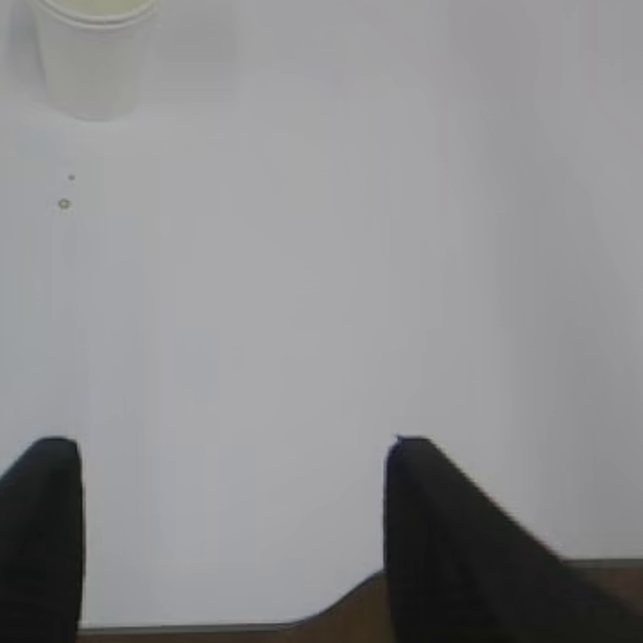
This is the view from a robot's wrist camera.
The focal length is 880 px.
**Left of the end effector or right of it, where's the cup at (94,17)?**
I'd say left.

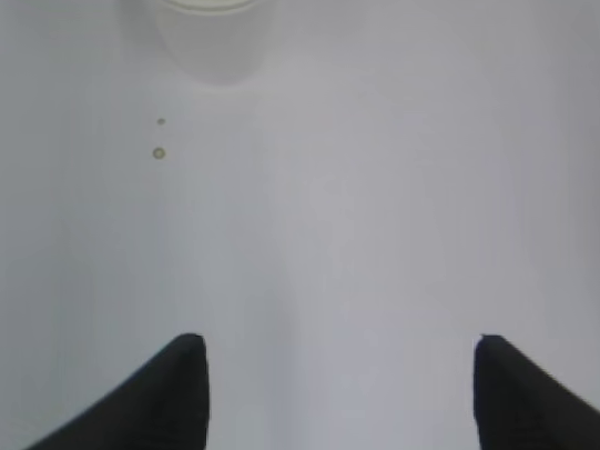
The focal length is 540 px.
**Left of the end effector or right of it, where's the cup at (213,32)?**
I'd say left.

